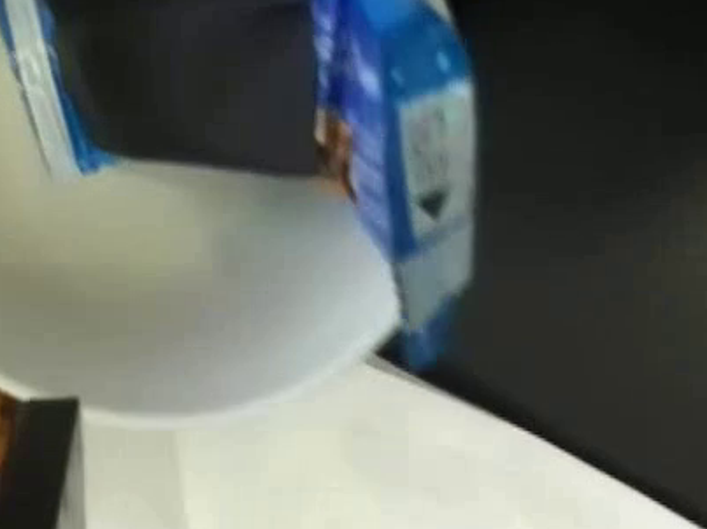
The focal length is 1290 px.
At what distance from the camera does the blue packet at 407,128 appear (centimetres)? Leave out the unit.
17.9

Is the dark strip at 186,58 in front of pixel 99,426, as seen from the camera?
Yes.

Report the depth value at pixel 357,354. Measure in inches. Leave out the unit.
8.8

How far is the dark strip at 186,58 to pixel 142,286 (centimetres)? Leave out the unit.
4.7

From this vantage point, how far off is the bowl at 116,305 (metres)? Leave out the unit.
0.249

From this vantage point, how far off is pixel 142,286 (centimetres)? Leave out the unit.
25.2

